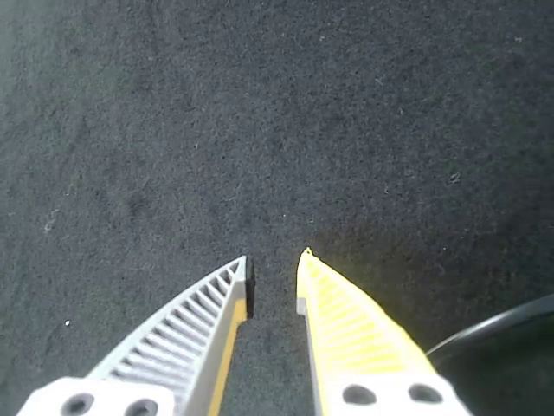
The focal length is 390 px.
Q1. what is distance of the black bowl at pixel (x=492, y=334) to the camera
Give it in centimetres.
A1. 12.3 cm

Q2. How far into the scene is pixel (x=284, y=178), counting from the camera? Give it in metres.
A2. 0.169 m

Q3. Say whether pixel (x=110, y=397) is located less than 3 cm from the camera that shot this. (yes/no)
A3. no

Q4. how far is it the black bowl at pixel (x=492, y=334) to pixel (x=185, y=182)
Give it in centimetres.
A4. 13.6 cm

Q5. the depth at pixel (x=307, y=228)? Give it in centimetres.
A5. 16.1 cm

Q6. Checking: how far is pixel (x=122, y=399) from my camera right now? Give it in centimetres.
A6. 7.0 cm

